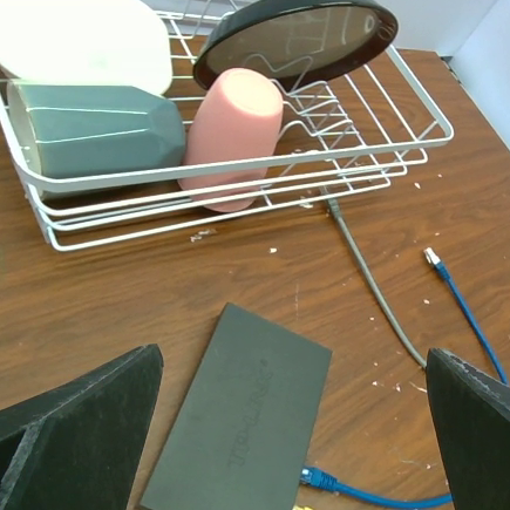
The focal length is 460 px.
Is the dark grey switch box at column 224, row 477 inside 48 cm of the manipulator's finger tips?
Yes.
